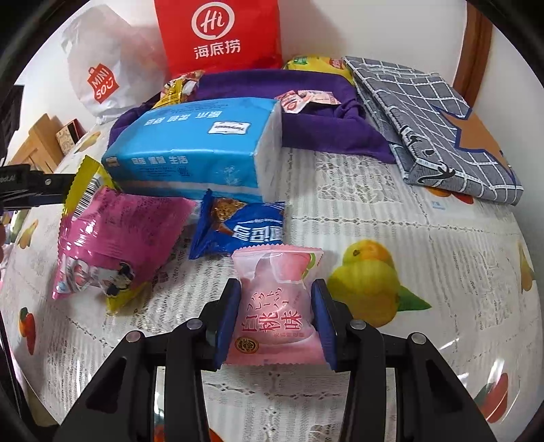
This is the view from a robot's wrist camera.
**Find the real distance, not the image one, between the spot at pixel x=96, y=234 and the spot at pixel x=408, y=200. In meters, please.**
roughly 0.232 m

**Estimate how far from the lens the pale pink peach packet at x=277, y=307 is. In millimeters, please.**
Depth: 94 mm.

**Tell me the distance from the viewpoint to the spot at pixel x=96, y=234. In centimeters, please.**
Somewhere near 8.1 cm.

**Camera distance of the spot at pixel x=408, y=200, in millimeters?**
The spot at pixel x=408, y=200 sits about 162 mm away.

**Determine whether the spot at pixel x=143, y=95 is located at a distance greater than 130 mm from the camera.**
yes

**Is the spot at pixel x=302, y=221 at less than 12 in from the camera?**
yes

